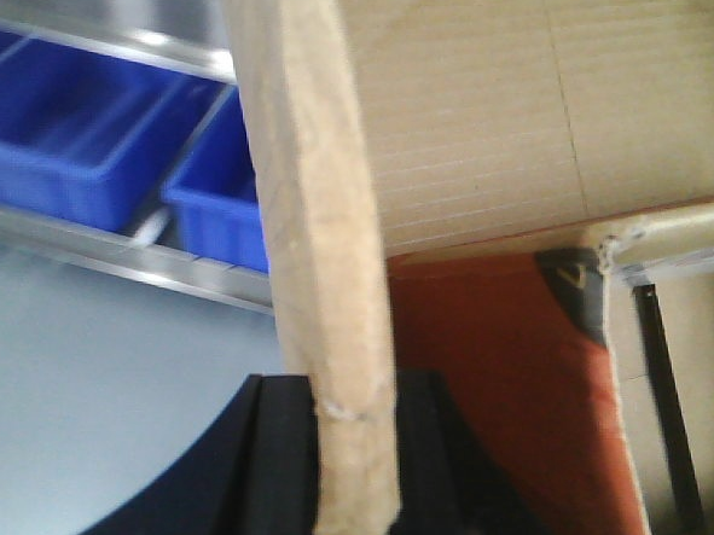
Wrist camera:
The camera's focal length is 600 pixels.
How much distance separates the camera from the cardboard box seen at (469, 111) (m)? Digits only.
0.28
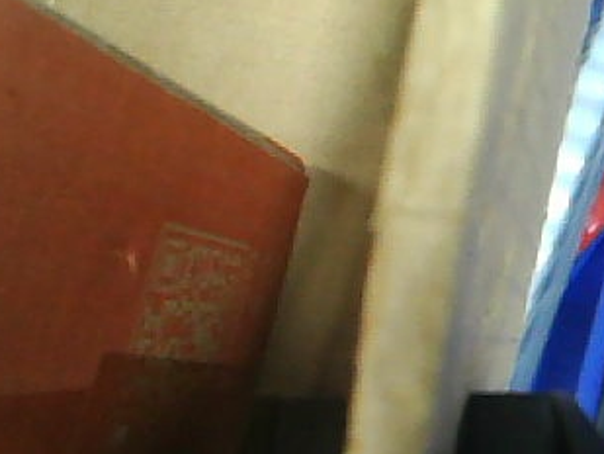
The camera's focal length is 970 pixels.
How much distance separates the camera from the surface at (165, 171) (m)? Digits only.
0.17
